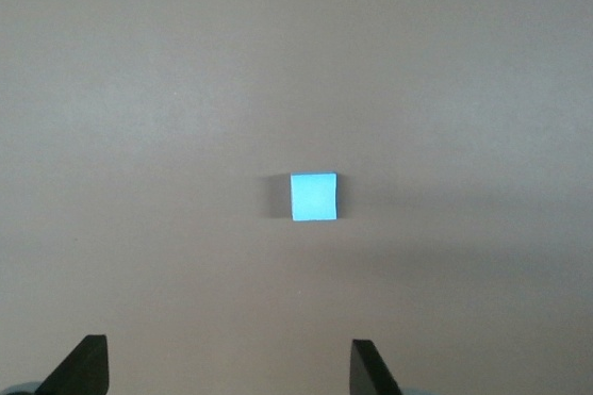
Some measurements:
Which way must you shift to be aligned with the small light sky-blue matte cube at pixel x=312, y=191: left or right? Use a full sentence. Relative to the end effector, the small light sky-blue matte cube at pixel x=312, y=191 falls on the right.
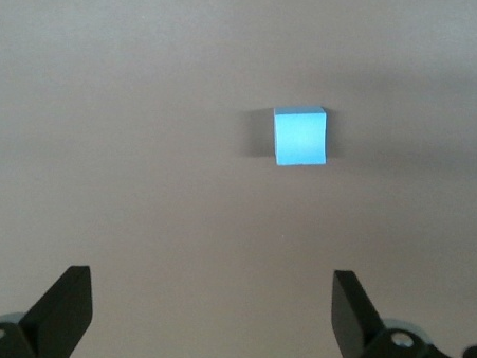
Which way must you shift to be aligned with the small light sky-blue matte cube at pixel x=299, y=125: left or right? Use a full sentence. Relative to the end effector, the small light sky-blue matte cube at pixel x=299, y=125 falls on the right.
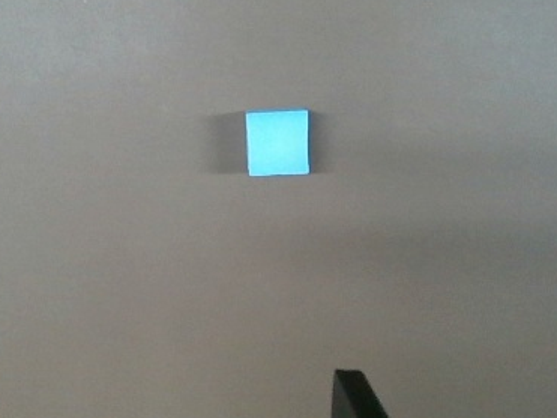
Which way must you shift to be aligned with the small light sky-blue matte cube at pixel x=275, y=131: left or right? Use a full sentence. Relative to the end effector, the small light sky-blue matte cube at pixel x=275, y=131 falls on the right.
